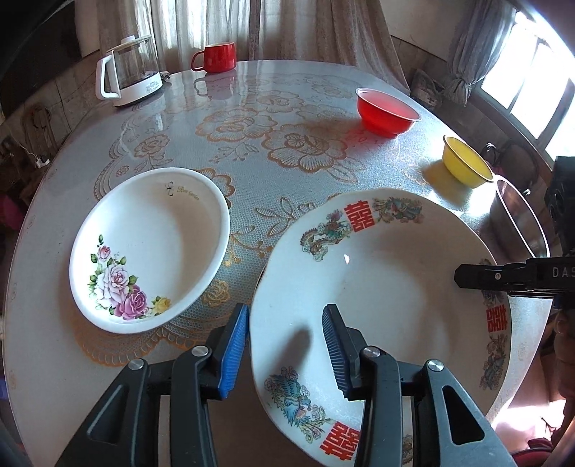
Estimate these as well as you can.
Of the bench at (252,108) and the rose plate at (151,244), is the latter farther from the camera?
No.
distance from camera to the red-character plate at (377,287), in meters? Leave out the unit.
0.153
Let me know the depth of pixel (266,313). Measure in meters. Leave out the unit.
0.112
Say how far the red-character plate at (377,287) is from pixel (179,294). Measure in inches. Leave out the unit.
5.8
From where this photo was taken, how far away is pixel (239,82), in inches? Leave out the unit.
14.9
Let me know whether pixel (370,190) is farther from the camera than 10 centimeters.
Yes.
